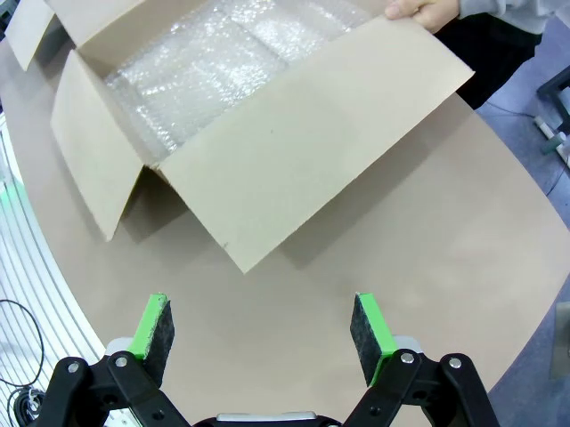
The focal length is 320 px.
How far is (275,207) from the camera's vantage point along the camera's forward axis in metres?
0.277

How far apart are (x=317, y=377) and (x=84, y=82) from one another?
0.449 meters

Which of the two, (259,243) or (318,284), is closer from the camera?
(259,243)

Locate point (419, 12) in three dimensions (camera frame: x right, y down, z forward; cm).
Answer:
(15.9, -24.5, 30.3)

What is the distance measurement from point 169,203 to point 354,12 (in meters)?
0.360

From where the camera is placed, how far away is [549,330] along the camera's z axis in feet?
3.739

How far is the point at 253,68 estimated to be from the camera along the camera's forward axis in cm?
41.1

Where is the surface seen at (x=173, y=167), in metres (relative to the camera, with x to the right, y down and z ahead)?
(-0.105, -0.048, 0.287)

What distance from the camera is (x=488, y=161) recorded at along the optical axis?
38.9 centimetres

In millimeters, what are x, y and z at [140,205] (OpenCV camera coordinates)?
(-185, -18, 384)

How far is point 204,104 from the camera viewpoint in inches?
15.85

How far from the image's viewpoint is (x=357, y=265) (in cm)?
36.2

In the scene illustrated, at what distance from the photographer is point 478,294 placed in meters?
0.350

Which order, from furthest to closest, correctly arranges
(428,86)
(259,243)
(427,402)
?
(428,86) → (259,243) → (427,402)

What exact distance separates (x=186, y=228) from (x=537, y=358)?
167.1 centimetres

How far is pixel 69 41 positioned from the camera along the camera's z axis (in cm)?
46.1

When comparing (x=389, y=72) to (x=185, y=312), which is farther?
(x=185, y=312)

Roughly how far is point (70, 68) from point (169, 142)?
180mm

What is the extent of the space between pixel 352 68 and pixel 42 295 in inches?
19.64

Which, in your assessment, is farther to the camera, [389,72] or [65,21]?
[65,21]

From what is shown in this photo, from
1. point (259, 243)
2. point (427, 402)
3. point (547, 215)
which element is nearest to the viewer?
point (427, 402)

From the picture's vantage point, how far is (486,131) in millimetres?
399

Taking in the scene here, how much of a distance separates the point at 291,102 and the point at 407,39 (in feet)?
0.519
